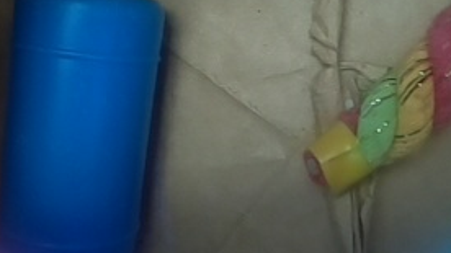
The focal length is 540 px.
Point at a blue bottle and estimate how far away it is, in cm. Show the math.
Pixel: (85, 44)
Opposite edges: (1, 208), (139, 219)
Apparent span = √((139 - 1)² + (219 - 208)²) = 138 px
Real span ≈ 2.7 cm
Distance from the camera = focal length × real span / apparent span = 540 × 2.7 / 138 = 10.6 cm
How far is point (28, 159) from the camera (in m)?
0.099
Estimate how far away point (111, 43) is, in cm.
9.8
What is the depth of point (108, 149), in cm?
10.1
